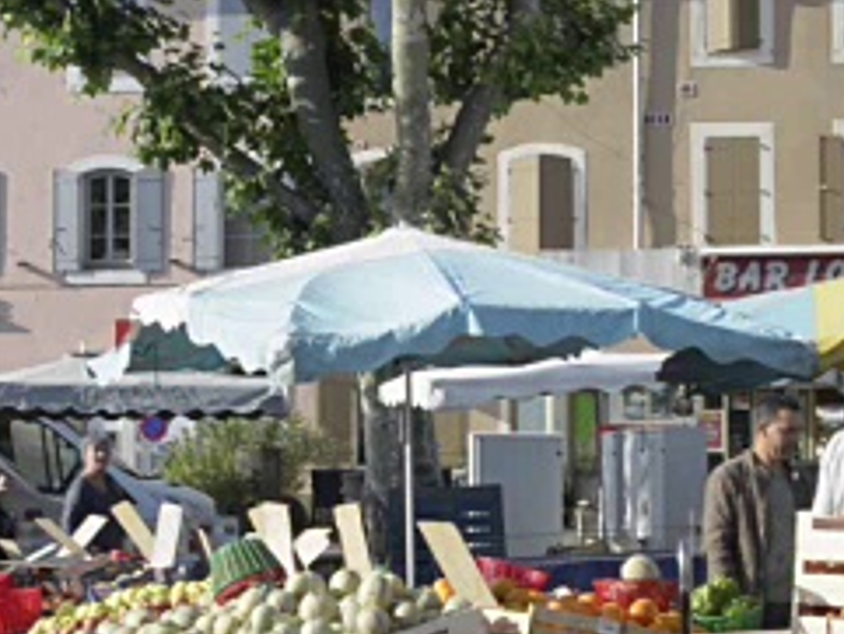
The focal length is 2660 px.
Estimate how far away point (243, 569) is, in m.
11.242
